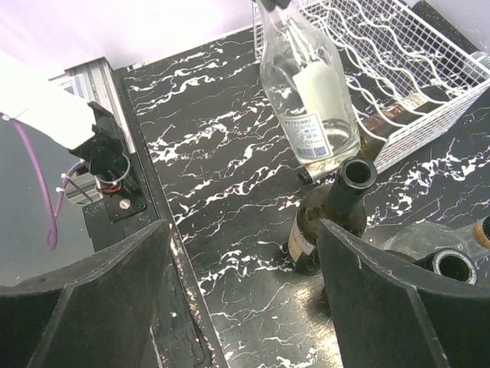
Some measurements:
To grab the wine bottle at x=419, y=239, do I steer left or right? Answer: right
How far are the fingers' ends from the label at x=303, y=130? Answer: 231mm
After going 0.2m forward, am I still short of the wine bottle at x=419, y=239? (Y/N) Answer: N
